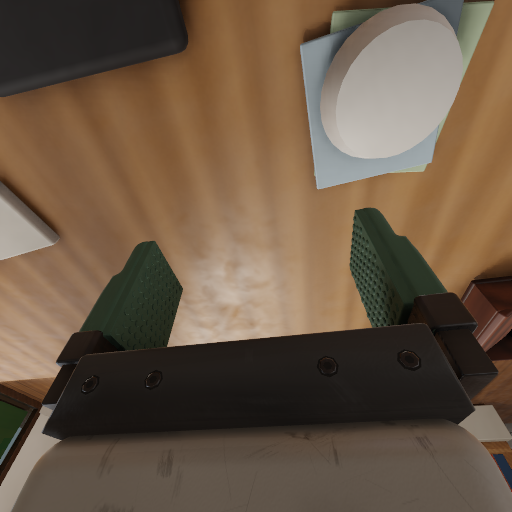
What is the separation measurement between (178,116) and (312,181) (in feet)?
0.422

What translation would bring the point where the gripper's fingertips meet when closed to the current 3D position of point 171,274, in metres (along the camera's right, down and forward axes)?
(-0.046, 0.011, 0.005)

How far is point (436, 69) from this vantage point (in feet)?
0.483

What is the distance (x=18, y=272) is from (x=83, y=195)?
0.175m

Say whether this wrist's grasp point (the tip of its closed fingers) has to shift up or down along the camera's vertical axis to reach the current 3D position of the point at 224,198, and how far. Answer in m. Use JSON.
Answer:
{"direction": "up", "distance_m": 0.057}

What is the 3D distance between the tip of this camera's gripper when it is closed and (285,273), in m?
0.199

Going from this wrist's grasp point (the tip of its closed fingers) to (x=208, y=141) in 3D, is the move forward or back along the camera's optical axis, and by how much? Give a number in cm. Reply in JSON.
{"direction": "forward", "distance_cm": 8.5}

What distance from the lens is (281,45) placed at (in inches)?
6.82

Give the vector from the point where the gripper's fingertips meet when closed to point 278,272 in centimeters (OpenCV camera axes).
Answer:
(2.8, 2.2, 19.3)

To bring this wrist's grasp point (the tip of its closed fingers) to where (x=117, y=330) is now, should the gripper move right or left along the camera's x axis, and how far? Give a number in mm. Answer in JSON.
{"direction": "left", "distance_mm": 50}

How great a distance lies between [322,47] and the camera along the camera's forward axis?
16.9cm

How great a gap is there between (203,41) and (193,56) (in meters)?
0.011

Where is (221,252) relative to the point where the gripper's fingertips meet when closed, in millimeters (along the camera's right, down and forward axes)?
(-42, -3, 170)

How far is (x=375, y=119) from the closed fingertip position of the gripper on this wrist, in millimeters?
121

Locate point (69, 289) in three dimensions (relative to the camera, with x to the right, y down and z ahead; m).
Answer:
(-0.257, 0.046, 0.349)

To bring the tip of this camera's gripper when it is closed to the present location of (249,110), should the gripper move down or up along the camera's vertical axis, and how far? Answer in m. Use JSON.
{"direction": "up", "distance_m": 0.114}

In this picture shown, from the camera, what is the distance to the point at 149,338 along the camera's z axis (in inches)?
4.30

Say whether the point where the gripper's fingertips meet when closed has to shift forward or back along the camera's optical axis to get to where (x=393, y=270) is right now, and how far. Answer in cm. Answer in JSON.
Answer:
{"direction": "back", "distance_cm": 4.7}

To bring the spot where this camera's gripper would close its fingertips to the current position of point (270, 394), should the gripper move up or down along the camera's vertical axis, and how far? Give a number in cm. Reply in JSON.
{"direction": "down", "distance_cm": 3.2}

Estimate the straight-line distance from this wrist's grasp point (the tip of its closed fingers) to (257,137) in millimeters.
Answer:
129
